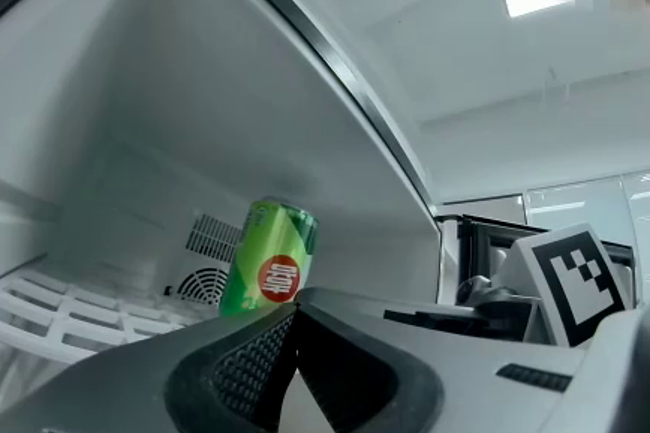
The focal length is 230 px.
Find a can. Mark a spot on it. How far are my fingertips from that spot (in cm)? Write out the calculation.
Where the fingertips would meet: at (311, 294), depth ≈ 11.0 cm
Can: at (270, 256), depth ≈ 16.2 cm
Ahead = object depth - fingertip depth = 16.2 - 11.0 = 5.2 cm
Right of the fingertips ≈ -2.7 cm
Down from the fingertips ≈ -0.5 cm
Straight-line distance = sqrt(ahead^2 + right^2 + down^2) = sqrt(5.2^2 + (-2.7)^2 + (-0.5)^2) = 5.9 cm
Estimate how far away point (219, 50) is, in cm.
10.3
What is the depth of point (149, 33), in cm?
9.0
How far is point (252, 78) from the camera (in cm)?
11.9
